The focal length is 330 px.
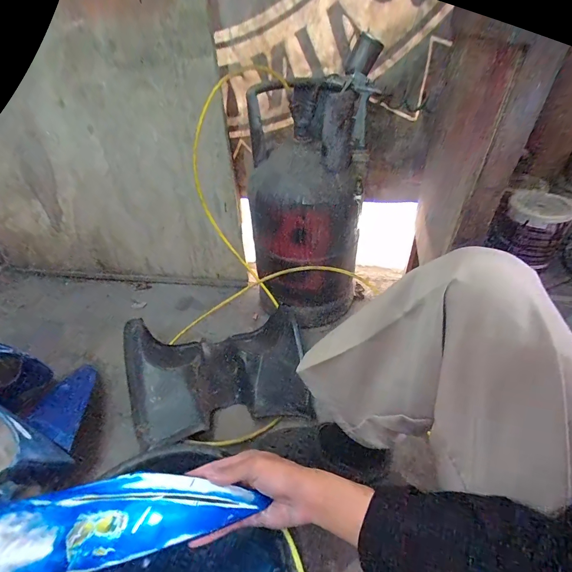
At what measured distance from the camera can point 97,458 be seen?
0.66 metres

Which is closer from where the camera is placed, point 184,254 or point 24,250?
point 184,254

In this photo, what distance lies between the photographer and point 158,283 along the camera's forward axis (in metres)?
1.18

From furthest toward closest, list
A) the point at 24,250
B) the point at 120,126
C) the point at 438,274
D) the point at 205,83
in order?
the point at 24,250
the point at 120,126
the point at 205,83
the point at 438,274

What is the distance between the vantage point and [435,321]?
1.195 ft

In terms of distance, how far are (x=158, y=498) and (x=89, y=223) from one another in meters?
1.02

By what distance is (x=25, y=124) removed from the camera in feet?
3.12

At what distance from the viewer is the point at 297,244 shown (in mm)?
795

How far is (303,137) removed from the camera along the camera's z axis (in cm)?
79.0

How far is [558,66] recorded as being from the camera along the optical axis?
477mm

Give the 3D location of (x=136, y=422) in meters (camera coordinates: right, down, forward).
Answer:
(-0.316, 0.290, 0.700)

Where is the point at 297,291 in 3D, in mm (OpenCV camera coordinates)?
(30, 16, 907)

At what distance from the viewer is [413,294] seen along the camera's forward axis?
0.39m

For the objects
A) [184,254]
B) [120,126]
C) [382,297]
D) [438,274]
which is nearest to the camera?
[438,274]

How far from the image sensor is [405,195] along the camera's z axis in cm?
94.5

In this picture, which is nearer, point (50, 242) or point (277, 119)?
point (277, 119)

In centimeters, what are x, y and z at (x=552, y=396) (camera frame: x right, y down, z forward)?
(26.8, 11.1, 33.1)

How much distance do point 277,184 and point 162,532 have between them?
0.62 metres

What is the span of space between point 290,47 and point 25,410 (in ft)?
3.19

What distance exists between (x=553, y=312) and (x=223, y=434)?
63.0cm

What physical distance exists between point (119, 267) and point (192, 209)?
409 mm

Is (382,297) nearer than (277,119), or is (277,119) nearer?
(382,297)

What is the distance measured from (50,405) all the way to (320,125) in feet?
2.61
